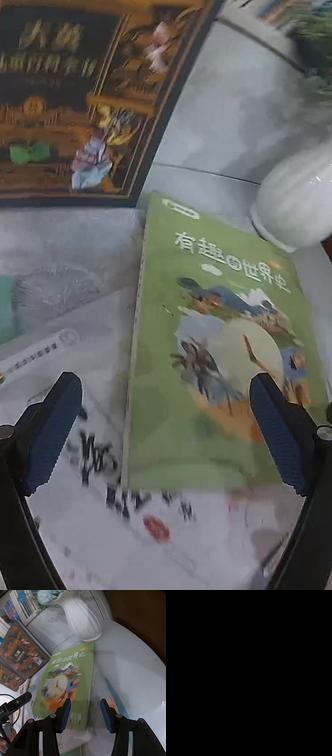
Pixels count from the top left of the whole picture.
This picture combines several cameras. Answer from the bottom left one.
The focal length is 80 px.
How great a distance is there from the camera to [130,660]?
5.73 inches

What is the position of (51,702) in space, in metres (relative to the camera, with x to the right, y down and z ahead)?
(-0.072, 0.066, 0.160)

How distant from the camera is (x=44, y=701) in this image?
0.570 ft

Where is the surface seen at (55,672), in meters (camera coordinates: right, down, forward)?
(-0.076, -0.002, 0.212)

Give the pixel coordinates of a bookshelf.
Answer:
(7, 615)

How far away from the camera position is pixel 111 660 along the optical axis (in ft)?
0.55

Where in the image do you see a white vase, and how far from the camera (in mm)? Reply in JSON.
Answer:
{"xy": [82, 620], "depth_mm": 168}

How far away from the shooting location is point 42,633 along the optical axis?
262mm

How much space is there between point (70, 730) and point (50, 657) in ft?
0.88

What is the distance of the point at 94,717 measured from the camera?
0.12 meters

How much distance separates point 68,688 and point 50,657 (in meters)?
0.18

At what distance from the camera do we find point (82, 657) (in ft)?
0.65

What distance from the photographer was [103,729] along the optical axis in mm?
102

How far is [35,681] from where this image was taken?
279mm

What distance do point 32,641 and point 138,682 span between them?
0.33 metres

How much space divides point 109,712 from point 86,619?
19.9 centimetres

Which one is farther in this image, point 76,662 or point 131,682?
point 76,662

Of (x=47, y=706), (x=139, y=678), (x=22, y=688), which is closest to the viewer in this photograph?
(x=139, y=678)

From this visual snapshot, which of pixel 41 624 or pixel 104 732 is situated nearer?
pixel 104 732
